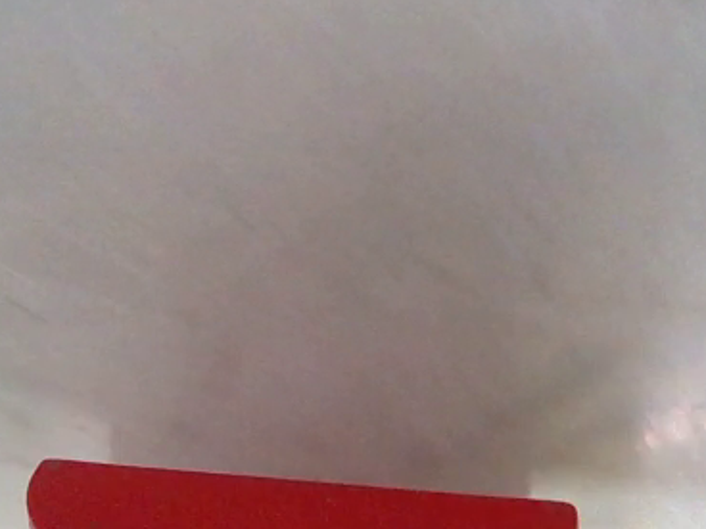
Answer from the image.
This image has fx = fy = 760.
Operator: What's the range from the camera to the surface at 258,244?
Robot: The estimated depth of the surface at 258,244 from the camera is 10.4 cm.
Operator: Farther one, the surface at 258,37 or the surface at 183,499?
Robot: For the surface at 258,37 versus the surface at 183,499, the deeper object is the surface at 258,37.
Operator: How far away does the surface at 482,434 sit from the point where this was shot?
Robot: The range from the camera to the surface at 482,434 is 10.8 cm.
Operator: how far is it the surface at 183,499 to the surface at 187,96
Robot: Straight-line distance, the surface at 183,499 to the surface at 187,96: 5.3 cm.
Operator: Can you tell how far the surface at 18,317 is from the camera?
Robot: The surface at 18,317 is at a depth of 11.0 cm.
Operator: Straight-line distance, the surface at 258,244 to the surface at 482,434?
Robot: distance from the surface at 258,244 to the surface at 482,434 is roughly 4.2 cm
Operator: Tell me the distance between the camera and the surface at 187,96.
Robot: Along the camera's viewing axis, the surface at 187,96 is 10.1 cm out.
